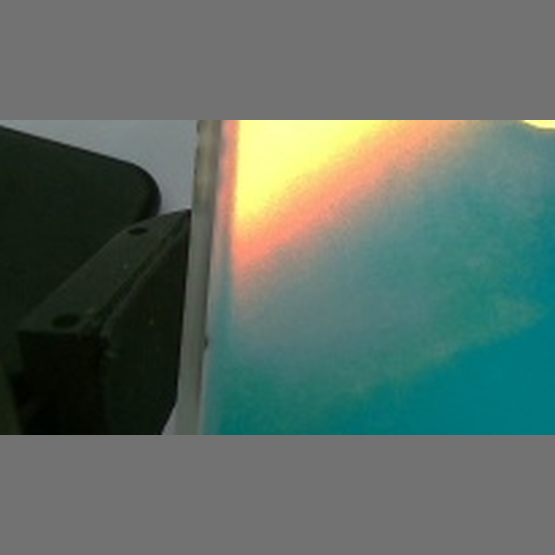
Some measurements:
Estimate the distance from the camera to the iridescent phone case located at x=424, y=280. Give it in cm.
7.9 centimetres
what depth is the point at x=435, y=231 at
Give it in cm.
8.0 centimetres
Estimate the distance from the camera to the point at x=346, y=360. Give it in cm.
7.9 centimetres
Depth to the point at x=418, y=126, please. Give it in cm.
8.3 centimetres
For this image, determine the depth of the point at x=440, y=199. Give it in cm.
8.0 centimetres
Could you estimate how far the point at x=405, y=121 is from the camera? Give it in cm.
8.4 centimetres
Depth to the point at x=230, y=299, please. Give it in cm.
8.3 centimetres
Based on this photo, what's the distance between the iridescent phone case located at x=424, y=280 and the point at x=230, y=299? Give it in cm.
2.7 centimetres
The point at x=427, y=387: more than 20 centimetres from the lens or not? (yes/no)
No
